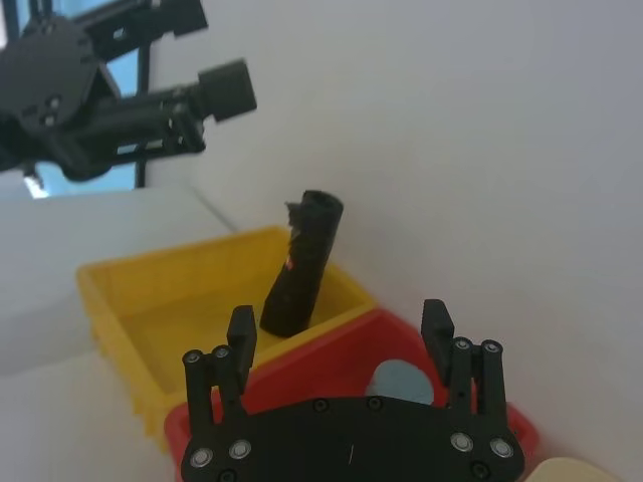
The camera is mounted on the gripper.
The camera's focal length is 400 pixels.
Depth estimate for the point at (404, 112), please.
0.368 m

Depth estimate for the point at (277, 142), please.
0.506 m

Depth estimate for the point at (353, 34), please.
0.395 m

